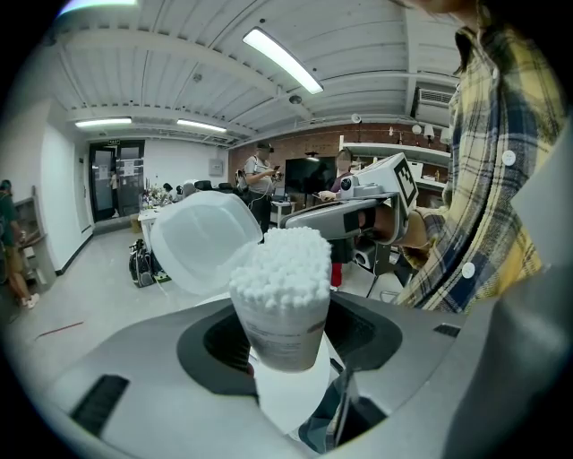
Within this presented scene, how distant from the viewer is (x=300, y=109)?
2.195m

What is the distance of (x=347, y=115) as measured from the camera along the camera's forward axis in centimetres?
207.6

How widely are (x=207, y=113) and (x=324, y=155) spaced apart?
9.773 ft

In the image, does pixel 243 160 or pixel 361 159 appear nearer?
pixel 361 159

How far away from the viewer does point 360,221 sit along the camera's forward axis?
0.131 meters

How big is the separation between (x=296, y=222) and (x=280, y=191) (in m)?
3.178

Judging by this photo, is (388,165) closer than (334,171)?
Yes

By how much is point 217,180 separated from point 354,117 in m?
4.748

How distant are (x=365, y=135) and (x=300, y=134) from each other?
4.855ft

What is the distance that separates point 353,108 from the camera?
2.026m

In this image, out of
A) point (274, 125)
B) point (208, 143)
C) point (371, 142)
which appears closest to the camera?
point (371, 142)

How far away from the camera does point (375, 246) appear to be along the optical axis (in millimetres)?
158

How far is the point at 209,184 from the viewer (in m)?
2.173

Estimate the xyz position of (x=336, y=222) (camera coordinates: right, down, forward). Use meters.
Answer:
(0.046, -0.006, 0.124)

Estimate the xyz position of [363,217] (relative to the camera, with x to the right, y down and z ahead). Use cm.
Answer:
(7.9, -1.2, 13.1)

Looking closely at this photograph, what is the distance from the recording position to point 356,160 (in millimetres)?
1921

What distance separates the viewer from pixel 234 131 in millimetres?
3250
